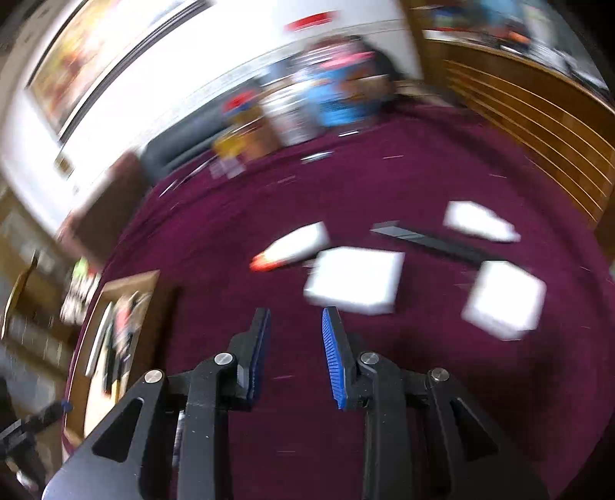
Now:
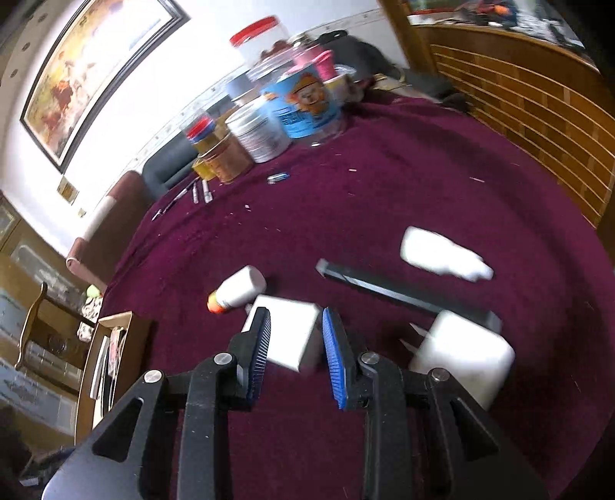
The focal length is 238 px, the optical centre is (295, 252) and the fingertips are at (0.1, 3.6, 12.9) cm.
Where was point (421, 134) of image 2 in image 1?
[453, 136]
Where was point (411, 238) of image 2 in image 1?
[459, 208]
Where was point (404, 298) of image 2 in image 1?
[456, 252]
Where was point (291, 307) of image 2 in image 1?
[369, 255]
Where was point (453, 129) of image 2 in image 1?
[481, 135]
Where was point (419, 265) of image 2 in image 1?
[460, 230]
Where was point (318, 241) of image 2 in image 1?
[368, 209]
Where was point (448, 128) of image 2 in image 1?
[477, 134]
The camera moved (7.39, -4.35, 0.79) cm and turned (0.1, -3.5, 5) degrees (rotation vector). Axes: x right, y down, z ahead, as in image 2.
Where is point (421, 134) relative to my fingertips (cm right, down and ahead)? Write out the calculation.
Match in image 1: (453, 136)
Lens distortion: too large to triangulate
Estimated depth ~ 23.9 cm
Right of the camera ~ 15.7 cm
Down from the camera ~ -14.7 cm
Offset = (right, down, depth) - fingertips = (15.7, -14.7, 23.9) - (0.1, 3.6, 12.9) = (15.6, -18.3, 11.0) cm
Would closing now pinch that exact spot? no
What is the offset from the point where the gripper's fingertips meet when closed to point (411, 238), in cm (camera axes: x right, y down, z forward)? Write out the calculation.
Match in image 1: (459, 208)
Lens distortion: too large to triangulate
Estimated depth ~ 15.5 cm
Right of the camera ~ 8.3 cm
Down from the camera ~ -1.0 cm
Offset = (right, down, depth) - fingertips = (8.3, -1.0, 15.5) - (0.1, 3.6, 12.9) = (8.2, -4.6, 2.6) cm
Would closing now pinch that exact spot? no
